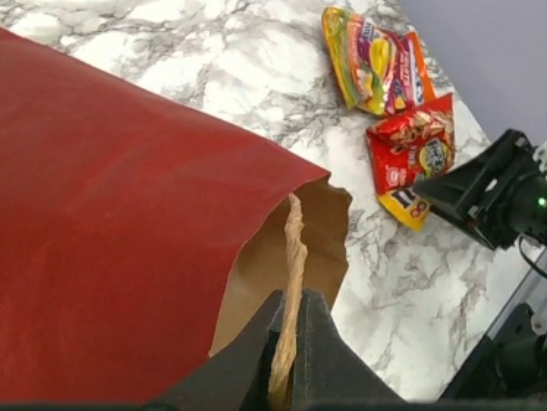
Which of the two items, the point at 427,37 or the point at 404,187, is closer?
the point at 404,187

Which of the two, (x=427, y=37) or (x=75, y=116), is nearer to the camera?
(x=75, y=116)

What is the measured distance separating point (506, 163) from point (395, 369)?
9.22 inches

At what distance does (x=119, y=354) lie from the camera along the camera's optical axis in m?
0.220

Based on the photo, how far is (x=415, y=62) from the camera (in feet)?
2.419

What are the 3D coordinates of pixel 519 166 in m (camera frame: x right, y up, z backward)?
(0.233, 0.037, -0.528)

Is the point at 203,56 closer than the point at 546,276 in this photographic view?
Yes

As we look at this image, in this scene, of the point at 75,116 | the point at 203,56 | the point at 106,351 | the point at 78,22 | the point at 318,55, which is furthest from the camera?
the point at 318,55

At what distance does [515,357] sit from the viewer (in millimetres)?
620

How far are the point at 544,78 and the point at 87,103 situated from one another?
65.3cm

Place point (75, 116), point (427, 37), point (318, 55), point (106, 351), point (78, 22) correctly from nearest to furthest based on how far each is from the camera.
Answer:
1. point (106, 351)
2. point (75, 116)
3. point (78, 22)
4. point (318, 55)
5. point (427, 37)

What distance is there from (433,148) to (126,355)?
1.699 feet

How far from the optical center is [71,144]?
294 mm

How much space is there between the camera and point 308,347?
0.101 meters

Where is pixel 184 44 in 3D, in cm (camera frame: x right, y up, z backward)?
(-8.9, 16.1, -59.4)

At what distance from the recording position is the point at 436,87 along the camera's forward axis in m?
0.795

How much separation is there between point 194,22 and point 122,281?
43.8cm

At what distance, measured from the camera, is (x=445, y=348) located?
0.621 metres

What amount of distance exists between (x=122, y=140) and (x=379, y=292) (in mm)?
381

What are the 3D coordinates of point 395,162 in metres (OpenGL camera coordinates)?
(0.140, 0.049, -0.654)

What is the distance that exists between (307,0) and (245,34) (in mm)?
124

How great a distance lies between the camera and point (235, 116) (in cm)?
59.4

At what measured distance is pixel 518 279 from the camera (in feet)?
2.404
